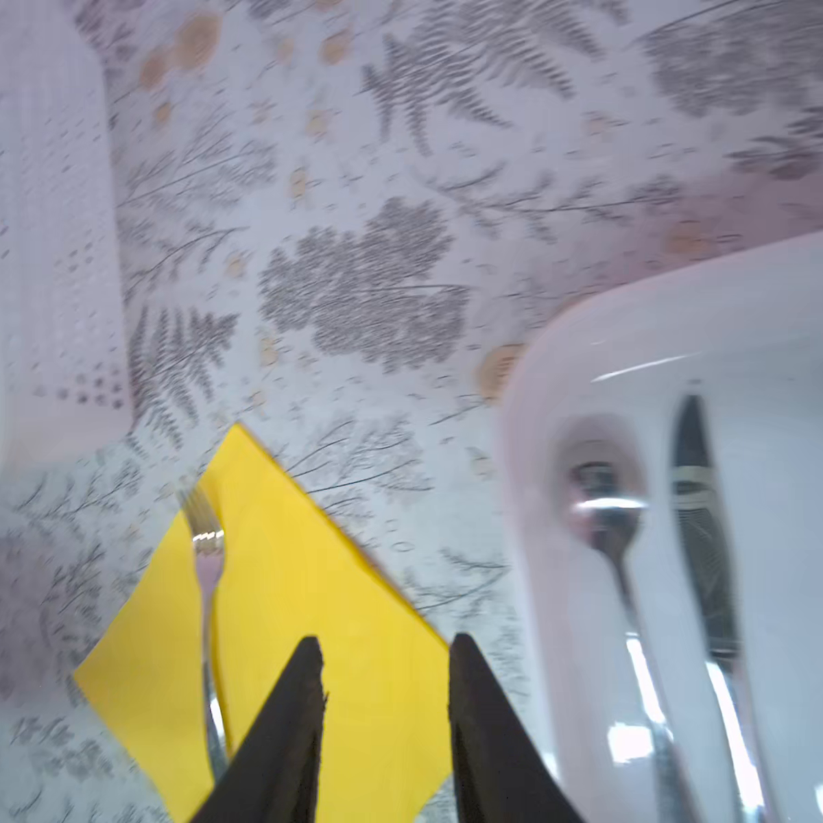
Excluding the object nearer the left edge of the view, which one remains, the knife at x=697, y=501 or the fork at x=208, y=533? Answer: the knife
Reading the objects left to right like words in a sentence, does the fork at x=208, y=533 come after or before the knife at x=697, y=501? Answer: before
If this scene were split into depth-ordered layers for compositing, would the layer for the knife at x=697, y=501 sit above the layer for the fork at x=208, y=533? Answer: yes
Suppose you list the objects from nearest to farthest relative to the camera. Is the fork at x=208, y=533 listed later than the knife at x=697, y=501? Answer: yes
